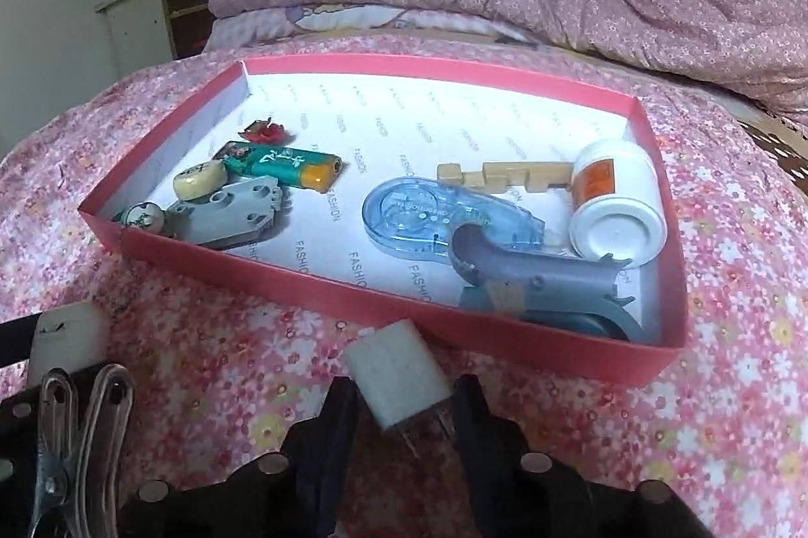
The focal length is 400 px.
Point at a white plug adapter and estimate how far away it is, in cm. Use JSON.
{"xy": [397, 382], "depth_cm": 11.4}
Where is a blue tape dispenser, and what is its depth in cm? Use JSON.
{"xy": [440, 219], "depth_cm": 16.3}
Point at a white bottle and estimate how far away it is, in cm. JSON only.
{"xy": [616, 209], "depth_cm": 13.2}
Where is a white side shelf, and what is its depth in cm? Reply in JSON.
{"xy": [146, 16], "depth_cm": 95.0}
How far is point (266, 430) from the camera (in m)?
0.127
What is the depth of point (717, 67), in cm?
40.1
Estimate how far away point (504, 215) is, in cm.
16.1
